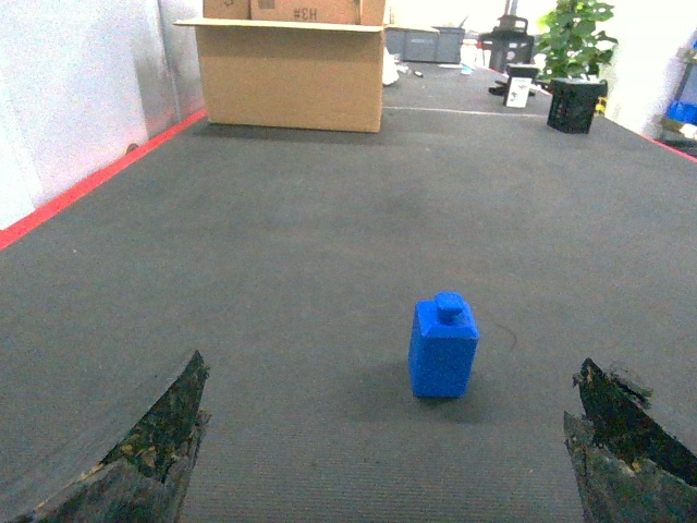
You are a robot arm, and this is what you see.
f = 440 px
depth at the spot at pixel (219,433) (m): 0.341
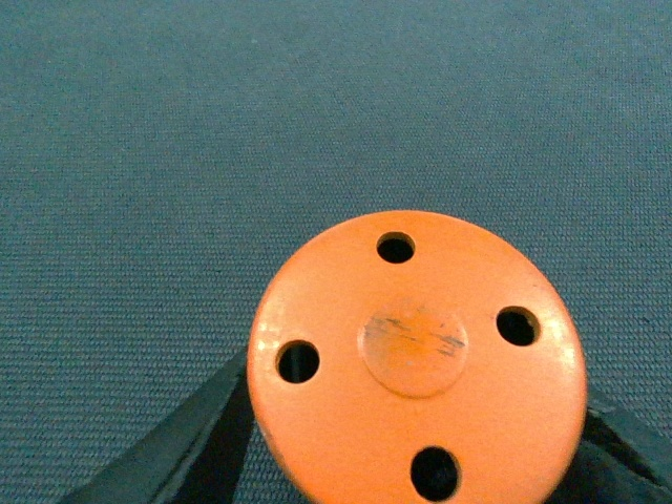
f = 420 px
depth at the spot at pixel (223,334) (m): 0.141
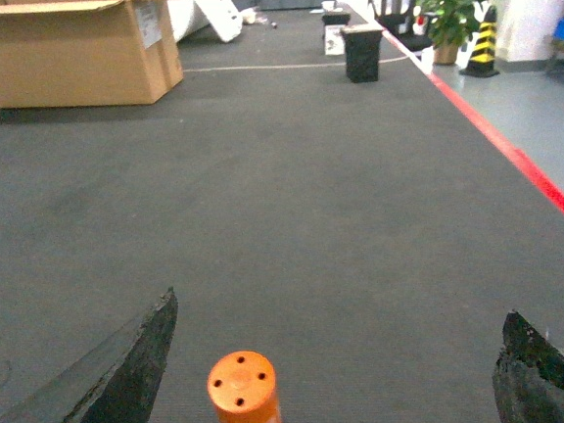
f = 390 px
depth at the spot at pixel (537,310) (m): 0.394
